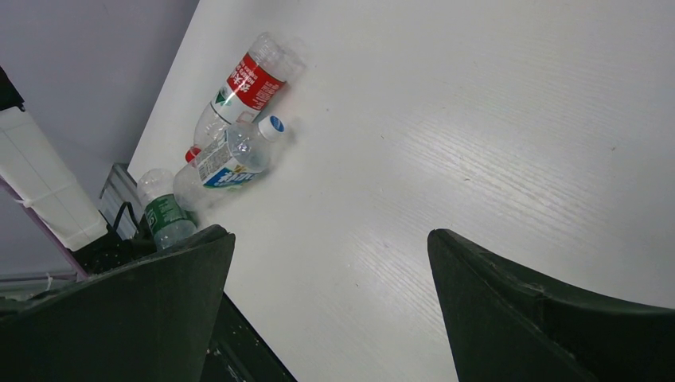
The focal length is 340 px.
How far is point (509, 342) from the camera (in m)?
0.08
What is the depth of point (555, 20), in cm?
31.2
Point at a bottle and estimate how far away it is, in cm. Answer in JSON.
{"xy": [232, 159], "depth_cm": 44.0}
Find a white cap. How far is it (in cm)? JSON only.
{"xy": [271, 126], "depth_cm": 43.4}
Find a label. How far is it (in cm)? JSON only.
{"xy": [165, 212], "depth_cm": 52.0}
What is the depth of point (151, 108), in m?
0.73
